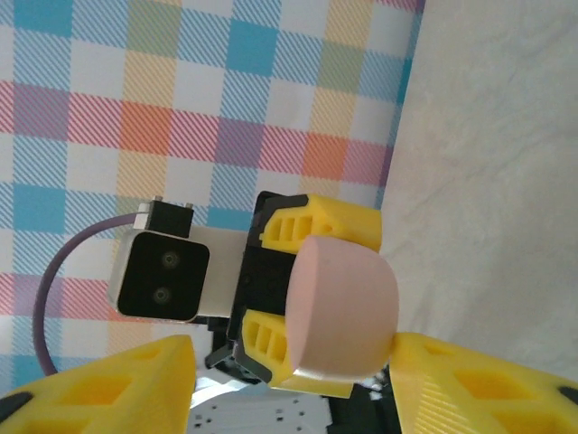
Are you pointing at the case located at (348, 303) closely enough that the miss is under 0.84cm?
(A) Yes
(B) No
(B) No

